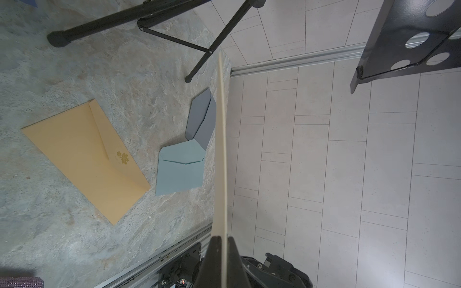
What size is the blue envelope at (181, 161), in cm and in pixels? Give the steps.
Real size ≈ 14.7 cm
Opposite edges: (178, 191), (183, 142)
Apparent size = sqrt((183 - 178)^2 + (191 - 142)^2) = 49 px
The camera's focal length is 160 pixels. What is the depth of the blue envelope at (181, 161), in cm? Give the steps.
Depth = focal length * real size / apparent size = 160 * 14.7 / 49 = 48.0 cm
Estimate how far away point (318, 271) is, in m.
0.644
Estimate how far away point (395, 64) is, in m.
0.259
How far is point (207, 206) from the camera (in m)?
0.679
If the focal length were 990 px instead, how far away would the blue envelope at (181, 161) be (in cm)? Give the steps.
Depth = focal length * real size / apparent size = 990 * 14.7 / 49 = 297.0 cm
